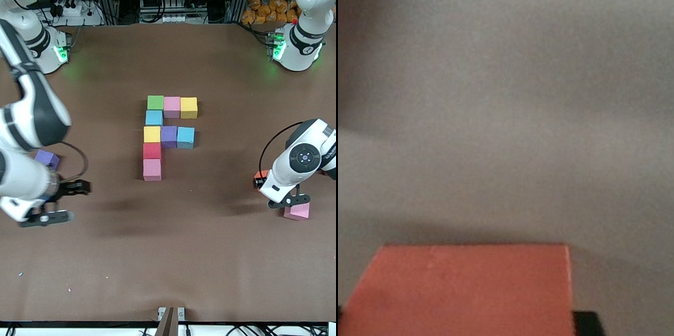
Estimate how far from the lens the spot at pixel column 472, row 137 is. Report lengths in cm. Leave out the unit.
18.3
Work out how far the spot at pixel column 635, row 246 is from the camera's viewpoint. Report lengths in cm. Leave out the unit.
19.0
Is the spot at pixel column 541, row 18 less than 25 centimeters away from where the picture was taken? Yes or no?
yes
